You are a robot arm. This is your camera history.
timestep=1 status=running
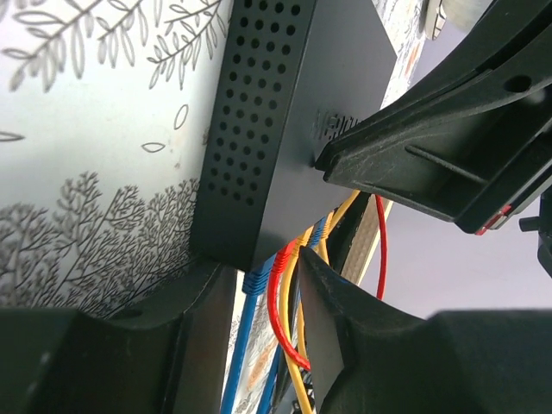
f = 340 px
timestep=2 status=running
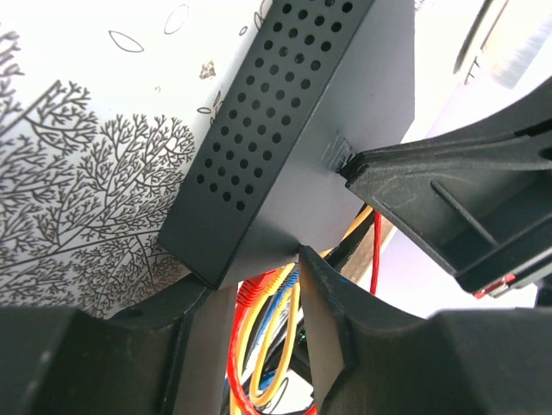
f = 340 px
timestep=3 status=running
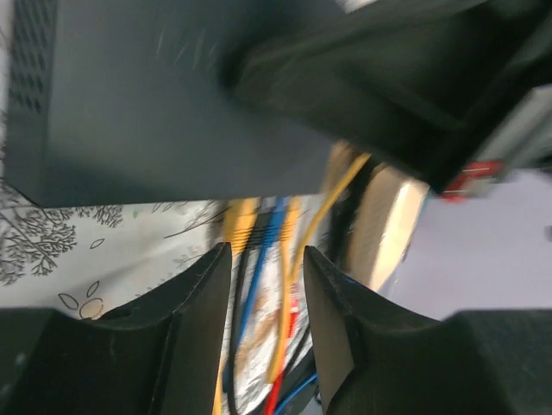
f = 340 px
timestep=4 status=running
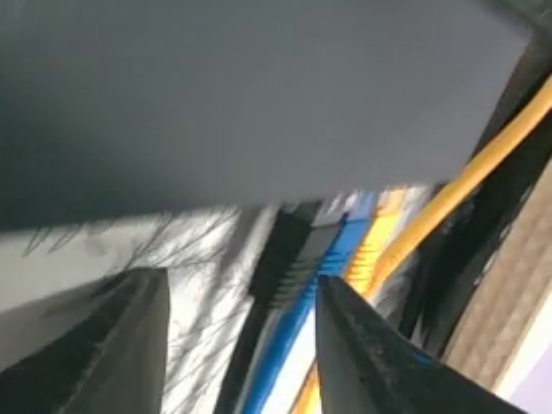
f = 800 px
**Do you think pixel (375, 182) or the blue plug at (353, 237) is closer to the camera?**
Pixel (375, 182).

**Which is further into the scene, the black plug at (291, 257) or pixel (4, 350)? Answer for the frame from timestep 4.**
The black plug at (291, 257).

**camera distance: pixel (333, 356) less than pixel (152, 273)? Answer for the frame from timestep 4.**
Yes.

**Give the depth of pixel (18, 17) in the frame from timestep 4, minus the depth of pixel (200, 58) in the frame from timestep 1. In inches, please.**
-1.2 in.

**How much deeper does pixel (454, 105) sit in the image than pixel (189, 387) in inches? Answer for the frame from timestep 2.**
Approximately 20.0 in.

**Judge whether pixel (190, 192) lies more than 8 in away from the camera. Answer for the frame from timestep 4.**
No.

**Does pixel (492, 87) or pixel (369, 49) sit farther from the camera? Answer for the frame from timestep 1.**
Pixel (369, 49).

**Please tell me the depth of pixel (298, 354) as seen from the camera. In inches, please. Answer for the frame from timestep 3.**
Approximately 14.2 in.

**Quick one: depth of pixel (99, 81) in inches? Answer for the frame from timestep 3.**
Approximately 3.3 in.

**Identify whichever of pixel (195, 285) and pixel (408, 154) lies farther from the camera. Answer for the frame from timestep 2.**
Pixel (408, 154).

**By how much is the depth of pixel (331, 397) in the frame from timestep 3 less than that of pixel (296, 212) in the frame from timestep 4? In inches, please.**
3.0 in.

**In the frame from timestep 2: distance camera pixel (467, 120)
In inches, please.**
Approximately 22.5 in.

